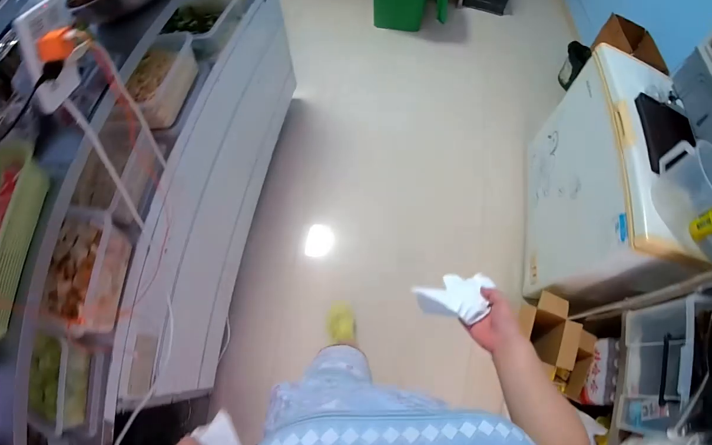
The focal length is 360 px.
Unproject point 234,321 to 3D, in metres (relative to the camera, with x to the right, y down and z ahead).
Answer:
(-0.484, 0.388, 1.345)

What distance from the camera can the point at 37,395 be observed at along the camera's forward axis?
19.96 inches

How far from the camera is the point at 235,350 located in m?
1.304

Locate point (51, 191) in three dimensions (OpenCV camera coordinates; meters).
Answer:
(-0.557, -0.075, 0.491)

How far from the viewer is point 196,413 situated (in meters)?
1.157

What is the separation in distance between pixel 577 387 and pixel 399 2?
6.789 feet

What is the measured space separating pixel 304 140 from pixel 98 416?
1.510m

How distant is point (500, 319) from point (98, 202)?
2.920ft

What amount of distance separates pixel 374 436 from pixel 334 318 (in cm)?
112.0

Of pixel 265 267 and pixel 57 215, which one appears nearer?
pixel 57 215

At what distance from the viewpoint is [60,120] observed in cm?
50.1

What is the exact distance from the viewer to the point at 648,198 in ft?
2.404

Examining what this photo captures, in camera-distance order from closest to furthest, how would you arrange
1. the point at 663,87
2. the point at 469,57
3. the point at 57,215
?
the point at 57,215 → the point at 663,87 → the point at 469,57

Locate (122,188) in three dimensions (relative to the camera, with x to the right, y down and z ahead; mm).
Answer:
(-504, -86, 666)

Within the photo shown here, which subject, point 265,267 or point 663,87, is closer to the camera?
point 663,87

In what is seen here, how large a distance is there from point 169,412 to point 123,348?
47.1cm

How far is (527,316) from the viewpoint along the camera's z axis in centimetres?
111.8

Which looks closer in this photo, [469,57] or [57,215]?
[57,215]

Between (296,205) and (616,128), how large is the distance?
133.5 cm

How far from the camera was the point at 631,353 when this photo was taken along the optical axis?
755 mm

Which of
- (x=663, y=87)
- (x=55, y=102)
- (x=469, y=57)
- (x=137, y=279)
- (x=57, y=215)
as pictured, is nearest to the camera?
(x=55, y=102)

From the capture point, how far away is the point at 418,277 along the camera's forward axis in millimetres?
1641

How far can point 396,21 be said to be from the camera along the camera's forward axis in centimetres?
194.9
